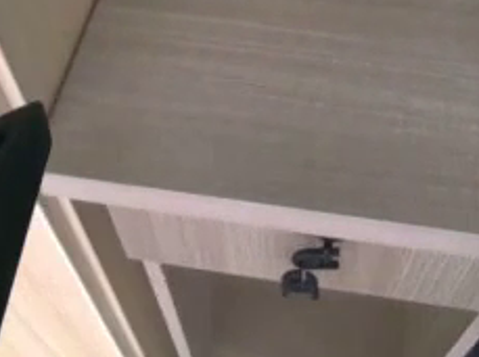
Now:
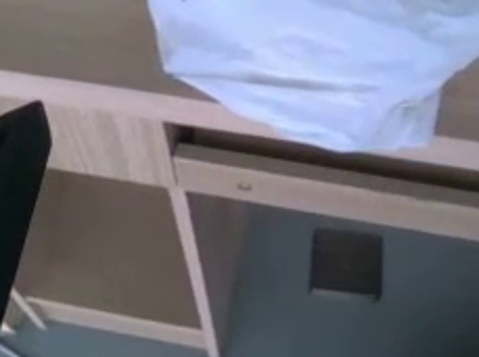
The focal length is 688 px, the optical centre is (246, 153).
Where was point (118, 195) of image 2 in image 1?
hidden
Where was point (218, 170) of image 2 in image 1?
out of view
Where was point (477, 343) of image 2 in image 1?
out of view
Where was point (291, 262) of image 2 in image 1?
hidden
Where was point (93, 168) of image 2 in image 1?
[421, 296]
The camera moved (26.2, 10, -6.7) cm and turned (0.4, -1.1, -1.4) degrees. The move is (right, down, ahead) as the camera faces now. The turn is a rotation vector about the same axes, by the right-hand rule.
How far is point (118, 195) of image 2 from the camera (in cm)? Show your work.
In image 1: hidden, so can't triangulate
Estimated depth ≈ 106.6 cm
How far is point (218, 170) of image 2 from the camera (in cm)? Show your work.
In image 1: out of view, so can't triangulate
Estimated depth ≈ 52.7 cm
